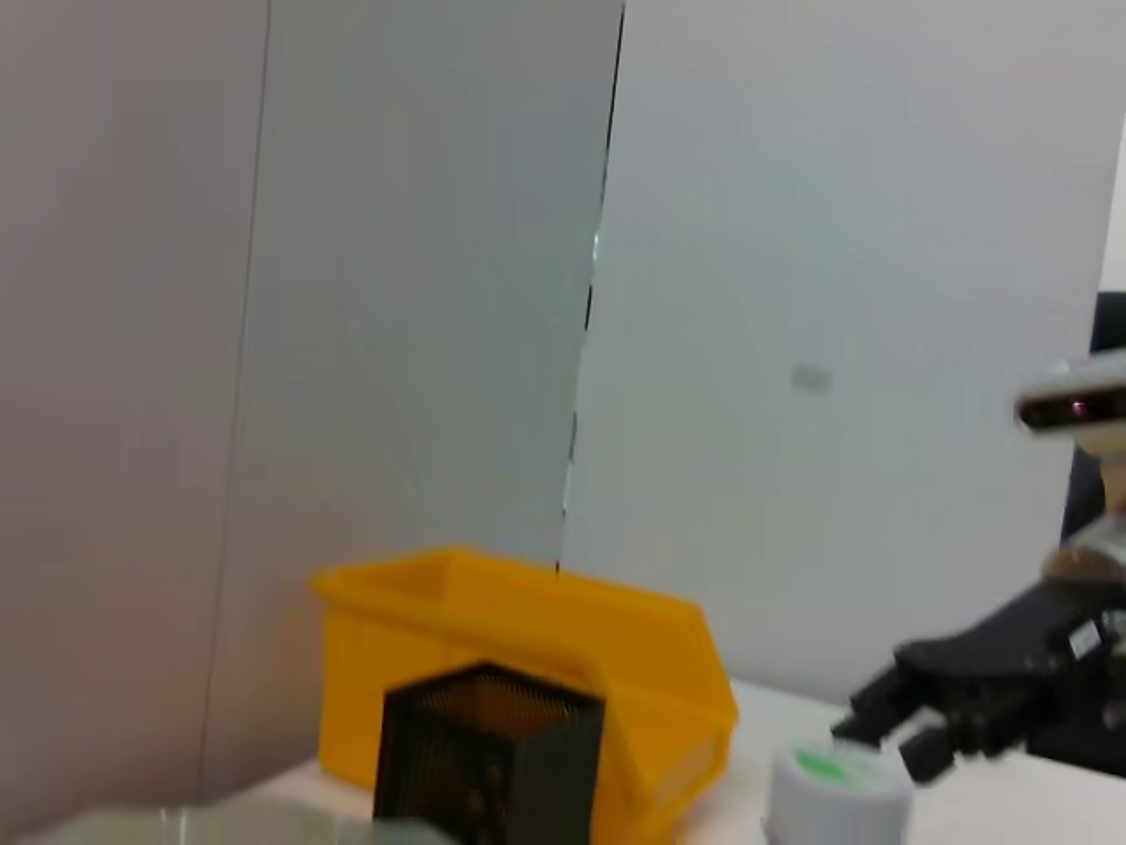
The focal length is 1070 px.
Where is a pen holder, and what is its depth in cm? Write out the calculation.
Location: (484, 757)
Edges: (381, 743), (597, 768)
Size in the image = sqrt((597 - 381)^2 + (768 - 743)^2) = 217 px
Real size ≈ 9.6 cm
Depth = focal length * real size / size in the image = 1070 * 9.6 / 217 = 47.3 cm
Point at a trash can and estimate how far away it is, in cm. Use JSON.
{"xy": [528, 652], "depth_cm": 54.0}
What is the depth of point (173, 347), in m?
0.56
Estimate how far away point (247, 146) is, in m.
0.58
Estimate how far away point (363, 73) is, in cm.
65.2
